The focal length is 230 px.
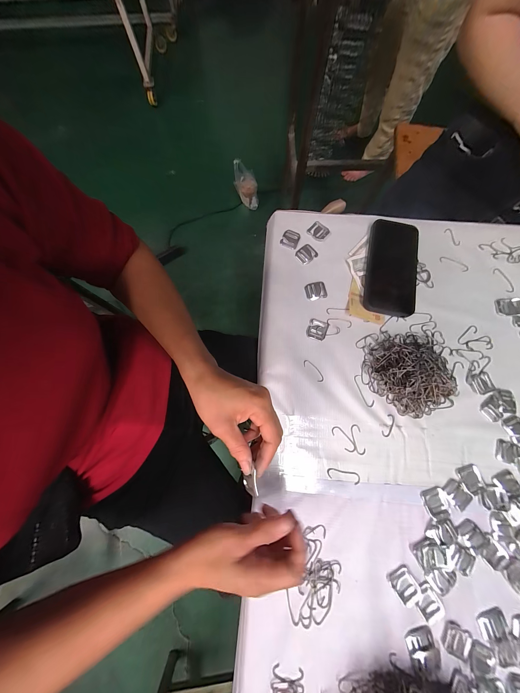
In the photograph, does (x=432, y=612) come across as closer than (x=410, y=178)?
Yes

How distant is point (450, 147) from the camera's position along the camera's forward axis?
514 mm

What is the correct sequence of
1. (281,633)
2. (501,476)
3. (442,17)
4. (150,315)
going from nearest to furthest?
(150,315) < (281,633) < (501,476) < (442,17)

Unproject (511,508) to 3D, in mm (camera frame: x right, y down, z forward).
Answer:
(346, 222, 316)

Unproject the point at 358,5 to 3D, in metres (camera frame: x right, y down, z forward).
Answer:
(0.449, -1.545, 1.044)

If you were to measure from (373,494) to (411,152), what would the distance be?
0.98 metres

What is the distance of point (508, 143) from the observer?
16.89 inches

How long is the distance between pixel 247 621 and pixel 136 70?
7.687 feet

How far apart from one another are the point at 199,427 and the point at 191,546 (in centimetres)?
19.3

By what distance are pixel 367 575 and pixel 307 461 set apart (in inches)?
6.18

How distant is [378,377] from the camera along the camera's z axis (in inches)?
13.93

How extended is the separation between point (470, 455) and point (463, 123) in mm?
655

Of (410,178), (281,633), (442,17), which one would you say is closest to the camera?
(281,633)

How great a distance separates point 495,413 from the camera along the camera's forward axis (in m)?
0.35

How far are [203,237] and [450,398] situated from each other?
4.235ft

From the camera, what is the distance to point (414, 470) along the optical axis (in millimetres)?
331

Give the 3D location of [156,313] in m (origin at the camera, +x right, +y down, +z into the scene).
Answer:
(-0.119, -0.038, 0.263)

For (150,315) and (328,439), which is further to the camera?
(328,439)

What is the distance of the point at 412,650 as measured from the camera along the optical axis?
28.6cm

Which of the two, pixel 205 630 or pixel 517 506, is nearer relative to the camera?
pixel 517 506

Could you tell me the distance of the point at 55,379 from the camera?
0.573 feet

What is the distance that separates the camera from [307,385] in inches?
13.97

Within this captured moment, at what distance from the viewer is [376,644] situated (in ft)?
0.95
